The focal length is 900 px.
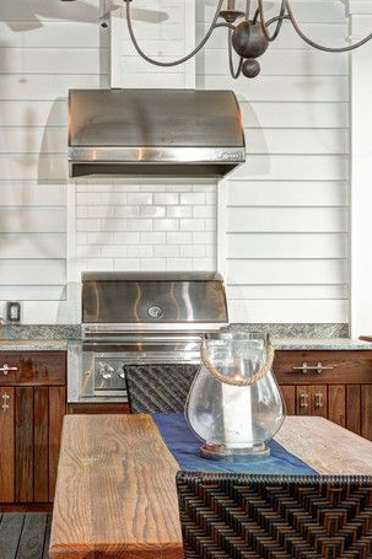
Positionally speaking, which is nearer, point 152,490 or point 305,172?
point 152,490

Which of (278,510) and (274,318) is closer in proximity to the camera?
(278,510)

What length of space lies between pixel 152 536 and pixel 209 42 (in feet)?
13.7

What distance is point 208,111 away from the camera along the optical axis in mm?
4803

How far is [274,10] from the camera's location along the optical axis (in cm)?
539

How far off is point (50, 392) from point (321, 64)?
2535 mm

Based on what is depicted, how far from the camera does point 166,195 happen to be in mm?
5272

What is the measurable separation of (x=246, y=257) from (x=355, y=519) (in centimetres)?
418

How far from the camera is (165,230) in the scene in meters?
5.28

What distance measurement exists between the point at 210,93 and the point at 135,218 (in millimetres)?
843

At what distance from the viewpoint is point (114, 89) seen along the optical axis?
496cm

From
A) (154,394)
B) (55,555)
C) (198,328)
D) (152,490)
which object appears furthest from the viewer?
(198,328)

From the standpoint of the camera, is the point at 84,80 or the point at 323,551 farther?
the point at 84,80

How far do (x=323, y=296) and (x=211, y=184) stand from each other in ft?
3.11

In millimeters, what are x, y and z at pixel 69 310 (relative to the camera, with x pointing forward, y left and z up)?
(5220, 677, -179)

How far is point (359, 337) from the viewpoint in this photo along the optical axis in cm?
531

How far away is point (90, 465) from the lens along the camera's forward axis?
2202 mm

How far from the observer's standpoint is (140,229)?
5.26 meters

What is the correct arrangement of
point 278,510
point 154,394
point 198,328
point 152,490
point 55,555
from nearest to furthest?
point 278,510, point 55,555, point 152,490, point 154,394, point 198,328

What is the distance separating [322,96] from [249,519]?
4512 mm

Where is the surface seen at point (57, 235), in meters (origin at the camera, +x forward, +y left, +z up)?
(5.25, 0.75, 0.26)

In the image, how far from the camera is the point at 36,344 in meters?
4.60

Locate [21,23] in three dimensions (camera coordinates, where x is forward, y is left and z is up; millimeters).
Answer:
(5250, 950, 1469)
